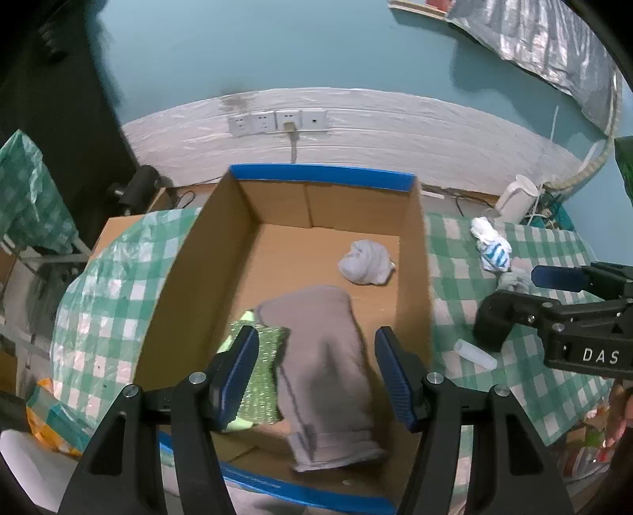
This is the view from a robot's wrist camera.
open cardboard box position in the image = (186, 277)
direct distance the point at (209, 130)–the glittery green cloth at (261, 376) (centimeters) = 85.4
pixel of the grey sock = (324, 356)
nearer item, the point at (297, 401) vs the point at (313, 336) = point at (297, 401)
